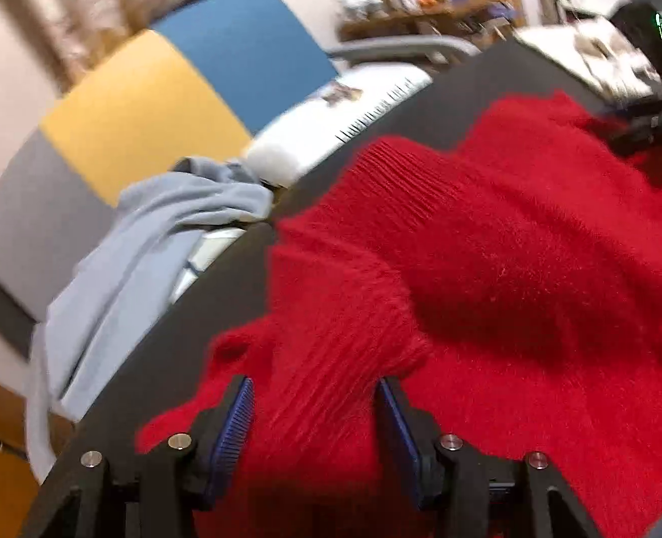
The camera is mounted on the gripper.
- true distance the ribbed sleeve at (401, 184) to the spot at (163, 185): 590 millimetres.
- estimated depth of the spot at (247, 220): 581 millimetres.
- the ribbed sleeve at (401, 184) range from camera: 148 millimetres.
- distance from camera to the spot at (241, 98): 707 millimetres.
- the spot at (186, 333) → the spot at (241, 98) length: 686 millimetres.
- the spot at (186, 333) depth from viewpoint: 263 millimetres.
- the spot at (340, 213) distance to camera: 155 millimetres.
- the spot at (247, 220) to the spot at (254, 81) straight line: 439 millimetres.
